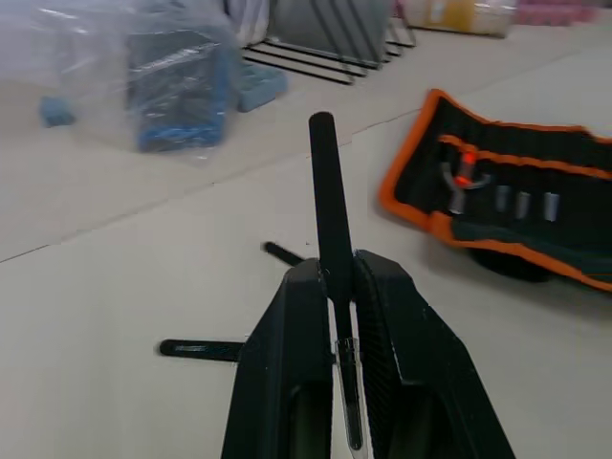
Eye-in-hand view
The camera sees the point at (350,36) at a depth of 18 inches.
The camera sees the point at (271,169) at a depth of 13 inches.
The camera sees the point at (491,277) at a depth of 9 inches.
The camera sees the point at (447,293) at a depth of 8 inches.
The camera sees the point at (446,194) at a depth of 11 inches.
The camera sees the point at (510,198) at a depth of 10 inches.
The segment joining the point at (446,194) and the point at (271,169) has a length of 6 inches.
